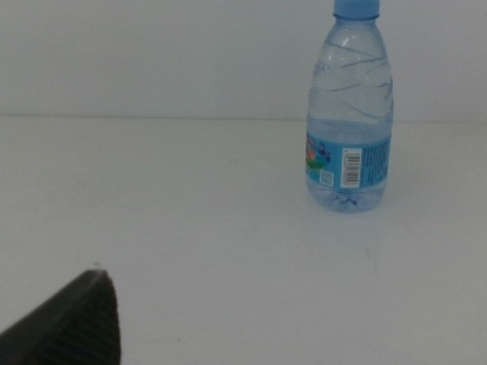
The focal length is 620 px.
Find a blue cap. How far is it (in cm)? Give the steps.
Location: (357, 0)
Edges: (334, 4), (378, 4)
Span in pixels = 378 − 334 = 44 px
Physical span ≈ 3.0 cm
Distance = focal length × physical span ÷ span in pixels = 620 × 3.0 ÷ 44 = 42.3 cm
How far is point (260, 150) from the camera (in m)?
0.588
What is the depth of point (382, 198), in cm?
51.0
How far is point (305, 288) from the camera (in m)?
0.405
